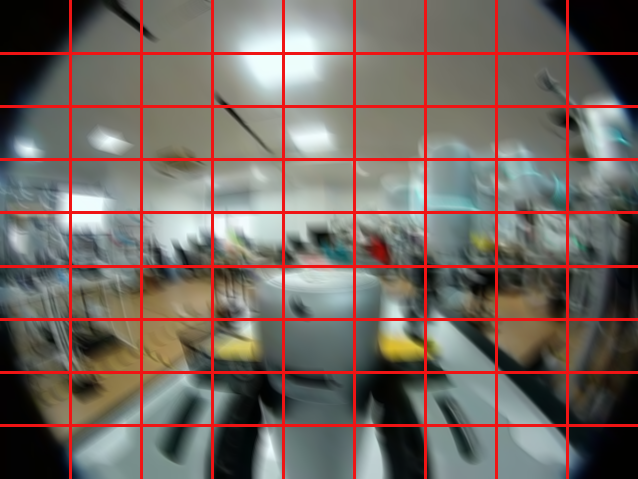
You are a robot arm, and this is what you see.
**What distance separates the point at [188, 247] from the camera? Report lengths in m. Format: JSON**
{"answer_m": 4.82}

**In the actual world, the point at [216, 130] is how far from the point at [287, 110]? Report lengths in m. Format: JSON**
{"answer_m": 1.15}

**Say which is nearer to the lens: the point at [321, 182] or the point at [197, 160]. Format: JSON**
{"answer": "point at [197, 160]"}

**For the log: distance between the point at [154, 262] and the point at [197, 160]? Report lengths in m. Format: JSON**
{"answer_m": 2.45}

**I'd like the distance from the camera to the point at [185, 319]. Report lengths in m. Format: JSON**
{"answer_m": 2.12}

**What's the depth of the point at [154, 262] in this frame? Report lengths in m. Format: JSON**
{"answer_m": 3.61}

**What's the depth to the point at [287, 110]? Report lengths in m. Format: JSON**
{"answer_m": 2.29}

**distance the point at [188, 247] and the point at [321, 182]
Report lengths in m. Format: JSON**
{"answer_m": 3.87}

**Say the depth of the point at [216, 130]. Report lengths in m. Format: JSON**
{"answer_m": 2.48}

